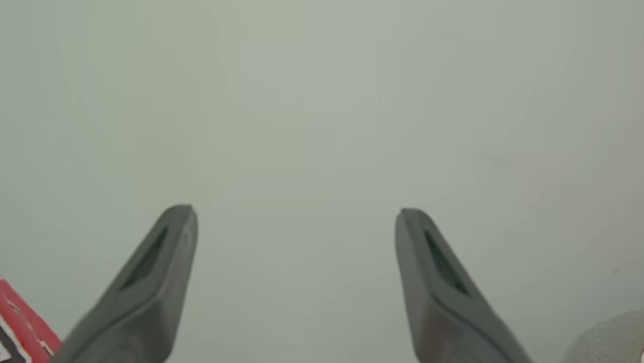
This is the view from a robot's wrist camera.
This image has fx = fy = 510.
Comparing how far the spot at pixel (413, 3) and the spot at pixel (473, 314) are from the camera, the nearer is the spot at pixel (473, 314).
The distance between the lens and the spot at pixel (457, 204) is 27.3 inches.
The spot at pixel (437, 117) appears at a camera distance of 26.3 inches.
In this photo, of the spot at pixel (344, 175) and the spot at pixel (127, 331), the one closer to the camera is the spot at pixel (127, 331).
